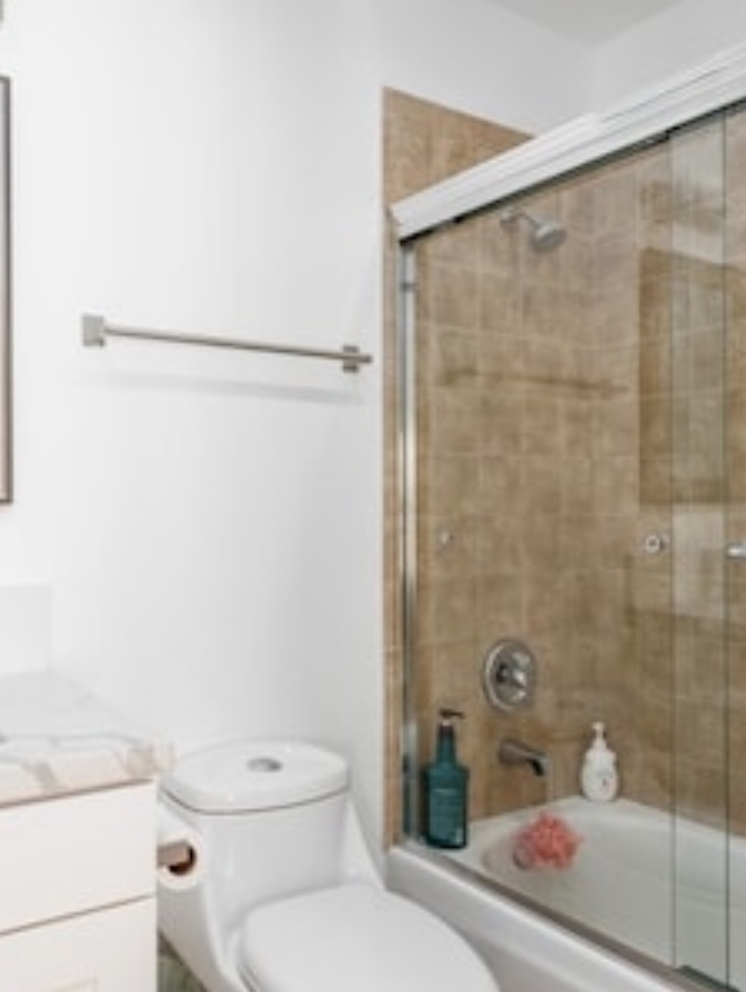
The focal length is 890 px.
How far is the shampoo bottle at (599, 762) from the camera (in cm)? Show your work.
Edges: (599, 721), (599, 803)
Real size ≈ 18.4 cm
Size in pixels = 803 - 721 = 82 px
Distance from the camera = focal length · real size / size in pixels = 890 · 18.4 / 82 = 199.7 cm
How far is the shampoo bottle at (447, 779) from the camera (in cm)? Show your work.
Edges: (444, 709), (444, 851)
Real size ≈ 31.6 cm
Size in pixels = 851 - 709 = 142 px
Distance from the camera = focal length · real size / size in pixels = 890 · 31.6 / 142 = 198.1 cm
